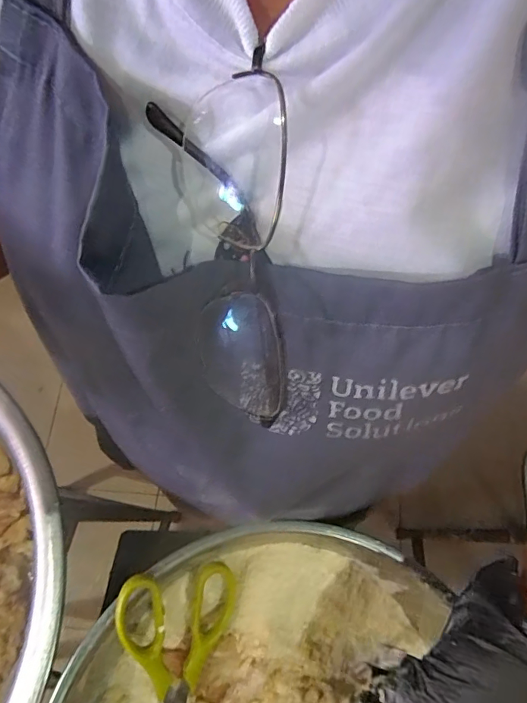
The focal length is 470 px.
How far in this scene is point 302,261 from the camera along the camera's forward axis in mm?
179

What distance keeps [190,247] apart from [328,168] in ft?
0.201

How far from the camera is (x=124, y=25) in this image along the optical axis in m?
0.156

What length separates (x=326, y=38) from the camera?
14.1 cm

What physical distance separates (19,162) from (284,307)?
0.121 metres

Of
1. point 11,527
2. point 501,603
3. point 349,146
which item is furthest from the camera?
point 11,527

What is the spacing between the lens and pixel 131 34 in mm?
158

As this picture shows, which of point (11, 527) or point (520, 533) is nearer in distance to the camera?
point (11, 527)

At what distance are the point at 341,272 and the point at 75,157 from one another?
10.8cm

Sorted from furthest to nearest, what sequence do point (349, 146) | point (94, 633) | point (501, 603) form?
1. point (94, 633)
2. point (501, 603)
3. point (349, 146)

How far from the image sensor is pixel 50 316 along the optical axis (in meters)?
0.234

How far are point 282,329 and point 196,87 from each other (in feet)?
0.302

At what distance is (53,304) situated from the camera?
0.225 metres

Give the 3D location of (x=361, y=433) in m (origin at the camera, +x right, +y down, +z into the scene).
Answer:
(0.043, 0.036, 0.207)

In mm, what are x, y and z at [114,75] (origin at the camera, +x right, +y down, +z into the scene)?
(-52, -95, 163)

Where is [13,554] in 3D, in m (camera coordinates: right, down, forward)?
(-0.219, 0.178, 0.414)

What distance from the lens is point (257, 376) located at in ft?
0.675

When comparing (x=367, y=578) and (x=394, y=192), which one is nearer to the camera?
(x=394, y=192)

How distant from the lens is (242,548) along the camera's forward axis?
0.357m

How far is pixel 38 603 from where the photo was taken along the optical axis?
0.314 m

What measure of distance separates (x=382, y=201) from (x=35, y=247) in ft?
0.487

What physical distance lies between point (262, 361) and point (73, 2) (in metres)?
0.141

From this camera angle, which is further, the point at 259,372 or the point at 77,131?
the point at 259,372
